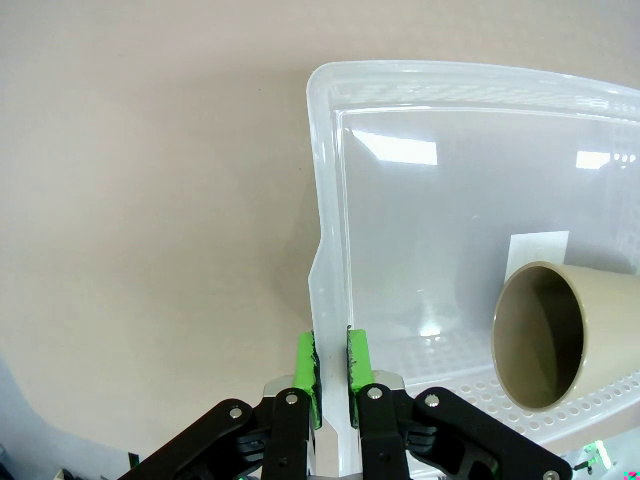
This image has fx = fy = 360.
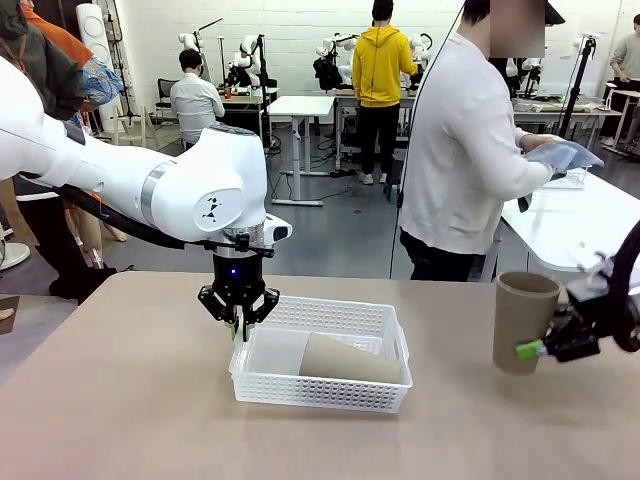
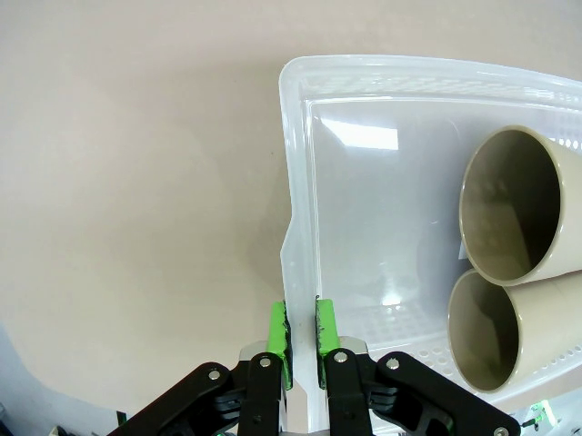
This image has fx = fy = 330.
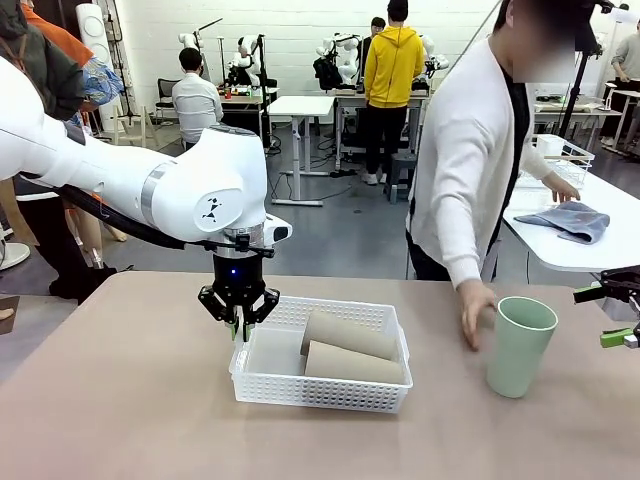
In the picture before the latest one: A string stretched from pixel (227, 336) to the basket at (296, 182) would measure 19.6 cm.
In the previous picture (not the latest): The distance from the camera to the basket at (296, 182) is 12.5 cm.
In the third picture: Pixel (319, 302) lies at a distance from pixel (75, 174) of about 22.1 cm.
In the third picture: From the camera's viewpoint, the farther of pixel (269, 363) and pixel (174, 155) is pixel (174, 155).
